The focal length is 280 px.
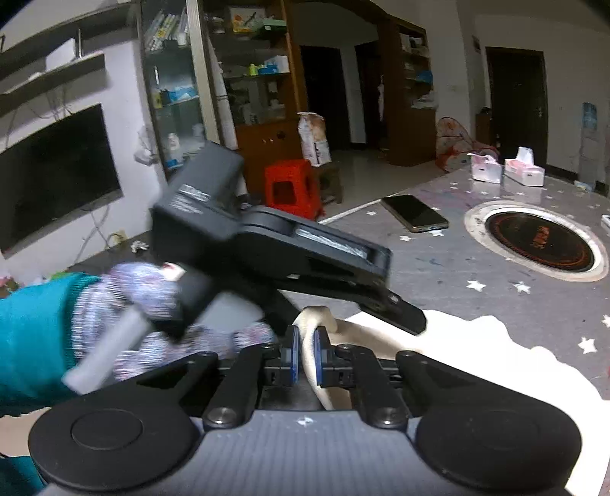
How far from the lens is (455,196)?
1.850ft

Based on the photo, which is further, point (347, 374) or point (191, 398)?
point (347, 374)

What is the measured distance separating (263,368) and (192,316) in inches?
2.76

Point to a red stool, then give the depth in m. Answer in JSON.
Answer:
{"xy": [292, 187], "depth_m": 1.987}

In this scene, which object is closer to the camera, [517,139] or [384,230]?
[384,230]

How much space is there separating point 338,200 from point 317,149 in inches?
22.51

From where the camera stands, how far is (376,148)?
441.9cm

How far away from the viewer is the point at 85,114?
1.17 metres

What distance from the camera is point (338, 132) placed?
4744 mm

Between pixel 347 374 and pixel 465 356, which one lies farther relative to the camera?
pixel 465 356

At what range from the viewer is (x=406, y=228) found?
44.9cm

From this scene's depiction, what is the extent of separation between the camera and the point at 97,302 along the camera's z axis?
137mm

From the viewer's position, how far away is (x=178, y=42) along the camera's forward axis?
1.15 metres

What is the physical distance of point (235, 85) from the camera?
1853 millimetres

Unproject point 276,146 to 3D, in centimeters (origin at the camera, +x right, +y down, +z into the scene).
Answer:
(-22.5, -93.3, 210.8)

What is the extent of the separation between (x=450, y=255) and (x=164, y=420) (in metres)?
0.39

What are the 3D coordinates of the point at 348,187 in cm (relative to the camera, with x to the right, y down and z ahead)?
(46.8, -81.8, 295.1)

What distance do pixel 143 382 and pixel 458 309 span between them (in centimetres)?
29.2
